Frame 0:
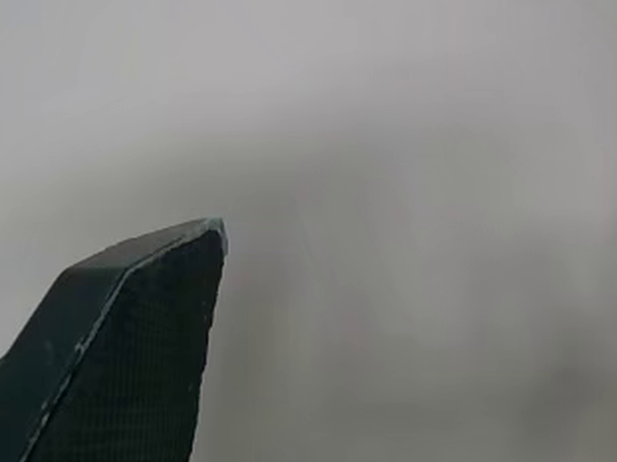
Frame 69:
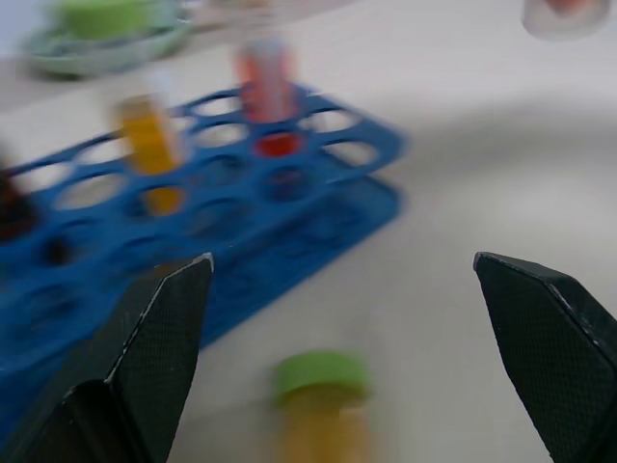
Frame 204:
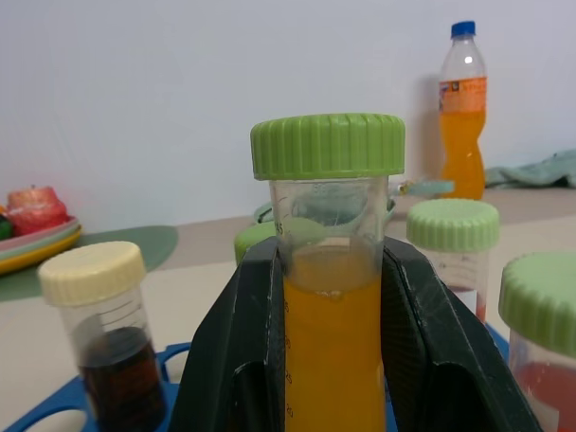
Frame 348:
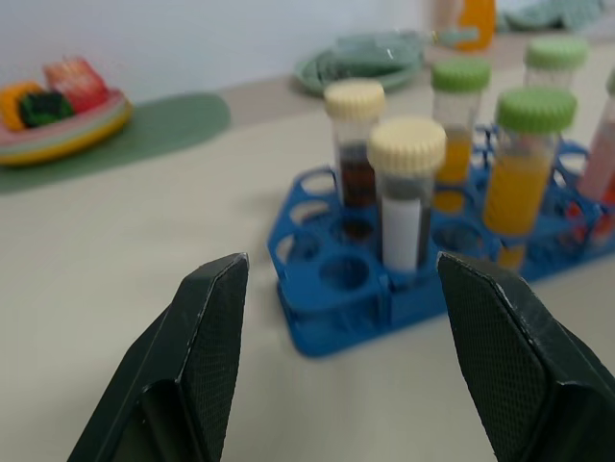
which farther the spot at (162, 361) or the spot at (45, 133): The spot at (45, 133)
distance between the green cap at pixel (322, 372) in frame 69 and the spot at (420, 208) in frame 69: 12.2 cm
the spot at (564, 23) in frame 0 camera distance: 19.4 cm
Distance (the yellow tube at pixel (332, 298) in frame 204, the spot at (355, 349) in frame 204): 1.3 cm
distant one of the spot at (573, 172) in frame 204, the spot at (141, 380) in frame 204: The spot at (573, 172) in frame 204
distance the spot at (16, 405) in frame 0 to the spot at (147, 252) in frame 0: 2.3 cm
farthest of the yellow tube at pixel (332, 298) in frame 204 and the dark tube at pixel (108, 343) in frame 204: The dark tube
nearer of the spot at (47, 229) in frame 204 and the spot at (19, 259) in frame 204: The spot at (19, 259) in frame 204
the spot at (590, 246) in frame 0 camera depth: 15.9 cm
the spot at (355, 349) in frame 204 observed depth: 8.2 cm
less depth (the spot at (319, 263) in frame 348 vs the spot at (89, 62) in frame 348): The spot at (319, 263) in frame 348
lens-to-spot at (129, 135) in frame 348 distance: 50.8 cm
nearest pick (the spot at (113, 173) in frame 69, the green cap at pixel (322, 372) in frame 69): The green cap at pixel (322, 372) in frame 69
